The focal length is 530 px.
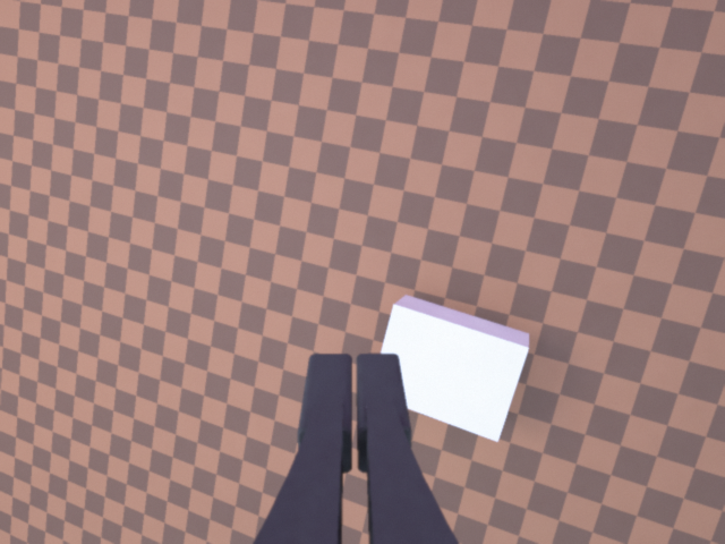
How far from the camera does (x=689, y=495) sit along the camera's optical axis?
0.23 metres

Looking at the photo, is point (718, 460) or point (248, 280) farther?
point (248, 280)

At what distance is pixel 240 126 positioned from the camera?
0.28 metres

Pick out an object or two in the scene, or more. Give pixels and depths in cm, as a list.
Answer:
- block [455, 364]: 23.4 cm

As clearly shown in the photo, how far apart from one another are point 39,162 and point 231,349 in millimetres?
164

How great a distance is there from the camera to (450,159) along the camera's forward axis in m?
0.24

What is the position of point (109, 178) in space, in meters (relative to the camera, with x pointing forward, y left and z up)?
(0.305, 0.145, 0.054)

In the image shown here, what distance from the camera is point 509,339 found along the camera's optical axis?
0.23 m

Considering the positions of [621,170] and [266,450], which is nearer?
[621,170]

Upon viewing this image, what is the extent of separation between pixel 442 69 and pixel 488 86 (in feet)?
0.07

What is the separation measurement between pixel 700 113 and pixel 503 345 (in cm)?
12.1

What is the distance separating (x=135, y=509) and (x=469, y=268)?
26.0cm

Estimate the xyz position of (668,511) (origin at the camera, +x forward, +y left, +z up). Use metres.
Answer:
(0.238, -0.137, -0.107)

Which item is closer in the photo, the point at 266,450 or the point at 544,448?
the point at 544,448

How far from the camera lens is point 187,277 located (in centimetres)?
29.9

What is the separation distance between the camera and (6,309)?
1.132ft

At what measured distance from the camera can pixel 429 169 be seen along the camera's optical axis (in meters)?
0.25

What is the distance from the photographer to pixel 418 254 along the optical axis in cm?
25.6
